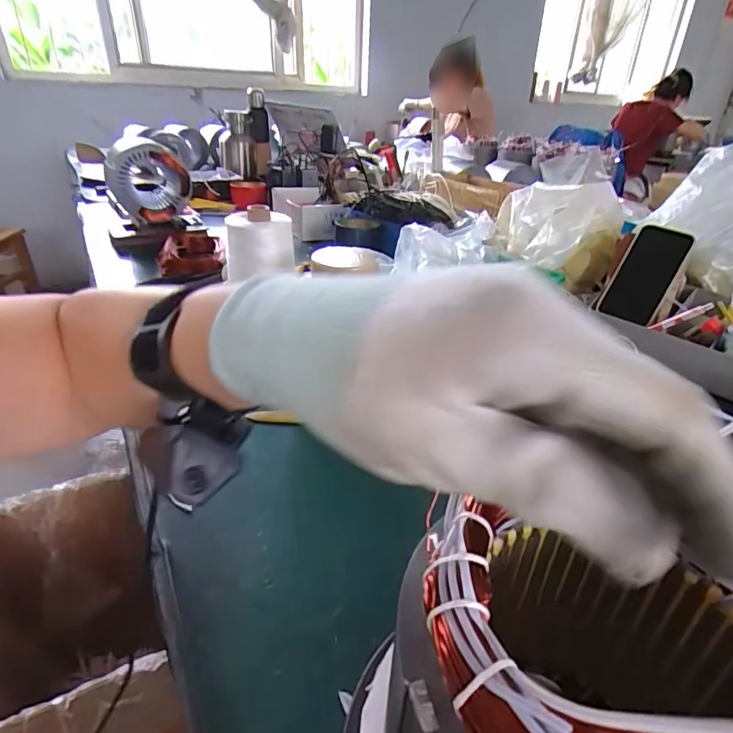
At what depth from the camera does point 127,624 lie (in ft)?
3.166

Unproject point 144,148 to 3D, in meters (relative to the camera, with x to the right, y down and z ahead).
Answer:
(-0.447, -0.440, 0.950)

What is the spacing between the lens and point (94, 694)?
22.19 inches

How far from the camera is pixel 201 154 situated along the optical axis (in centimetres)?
191.7

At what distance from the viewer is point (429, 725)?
0.487 feet

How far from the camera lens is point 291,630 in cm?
32.1

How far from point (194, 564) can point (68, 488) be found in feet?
1.954

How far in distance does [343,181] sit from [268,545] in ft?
4.308

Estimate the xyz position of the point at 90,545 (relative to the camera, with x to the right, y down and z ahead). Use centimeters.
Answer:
(-51.2, 33.2, 88.5)

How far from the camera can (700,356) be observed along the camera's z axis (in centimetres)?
60.3

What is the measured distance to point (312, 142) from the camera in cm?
130.6

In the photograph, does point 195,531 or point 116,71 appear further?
point 116,71

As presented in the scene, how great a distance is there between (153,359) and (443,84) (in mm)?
2348

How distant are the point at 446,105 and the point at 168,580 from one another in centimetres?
243.1

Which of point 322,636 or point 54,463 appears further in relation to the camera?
point 54,463

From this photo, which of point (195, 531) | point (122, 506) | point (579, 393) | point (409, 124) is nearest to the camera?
point (579, 393)

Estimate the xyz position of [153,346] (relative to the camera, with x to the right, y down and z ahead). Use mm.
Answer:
(-99, -10, 222)

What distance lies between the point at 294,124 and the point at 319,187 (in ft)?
1.569

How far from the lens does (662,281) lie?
0.651 m

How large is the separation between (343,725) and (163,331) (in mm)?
240

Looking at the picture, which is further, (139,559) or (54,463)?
(54,463)

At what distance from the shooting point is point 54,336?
0.271 meters

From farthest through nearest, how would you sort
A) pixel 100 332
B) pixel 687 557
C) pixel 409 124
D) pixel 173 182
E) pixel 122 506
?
pixel 409 124 → pixel 173 182 → pixel 122 506 → pixel 100 332 → pixel 687 557
